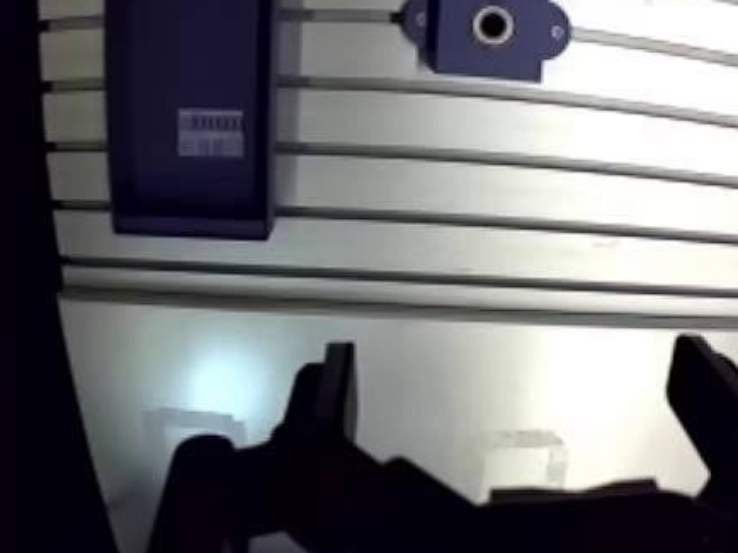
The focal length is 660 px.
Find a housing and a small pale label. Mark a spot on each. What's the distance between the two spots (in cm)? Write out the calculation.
Housing: pixel (492, 24), depth ≈ 42.3 cm
Small pale label: pixel (210, 130), depth ≈ 46.1 cm
Offset across the image ≈ 21.4 cm
Depth offset = 46.1 − 42.3 = 3.8 cm
Straight-line distance = √(offset across the image² + depth offset²) = √(21.4² + 3.8²) = 21.7 cm
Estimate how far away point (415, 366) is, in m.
0.54
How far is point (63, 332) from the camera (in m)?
0.52
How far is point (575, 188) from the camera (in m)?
0.49
